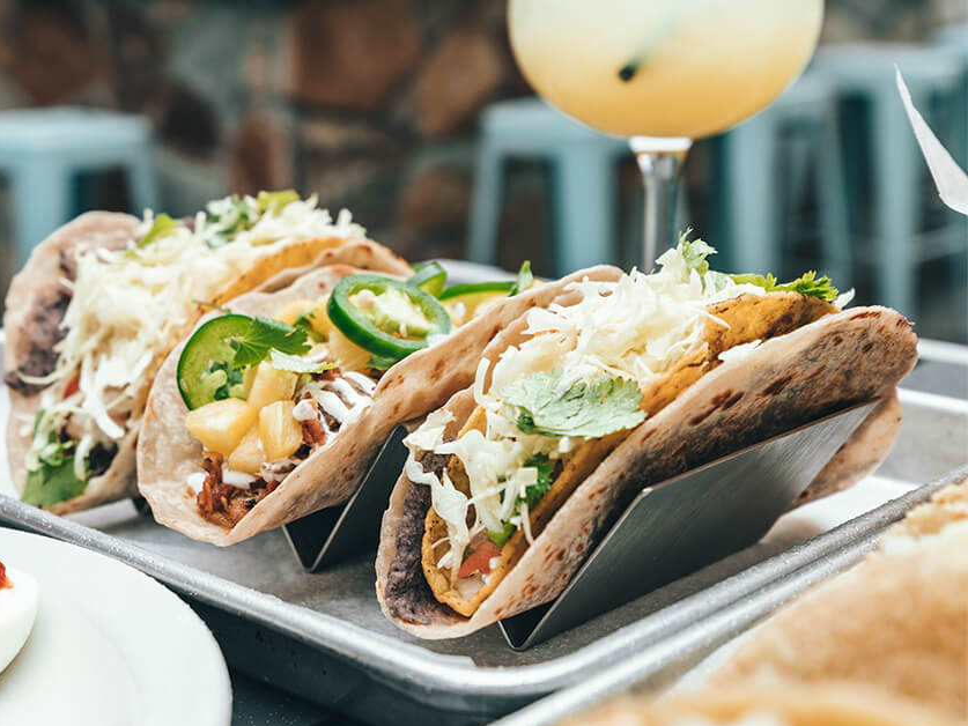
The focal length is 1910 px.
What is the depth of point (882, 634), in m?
0.305
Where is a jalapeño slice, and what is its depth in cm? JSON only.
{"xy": [384, 325], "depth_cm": 48.0}
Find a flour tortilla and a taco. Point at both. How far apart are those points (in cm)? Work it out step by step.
Flour tortilla: pixel (671, 450), depth: about 40.9 cm
Taco: pixel (616, 423), depth: about 39.5 cm
Difference across the image: about 1.4 cm
Depth difference = 40.9 - 39.5 = 1.4 cm
Total distance = sqrt(difference across the image^2 + depth difference^2) = sqrt(1.4^2 + 1.4^2) = 2.0 cm
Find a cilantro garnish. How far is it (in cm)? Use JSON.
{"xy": [574, 405], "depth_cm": 40.7}
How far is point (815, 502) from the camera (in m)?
0.485
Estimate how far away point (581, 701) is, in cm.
33.5
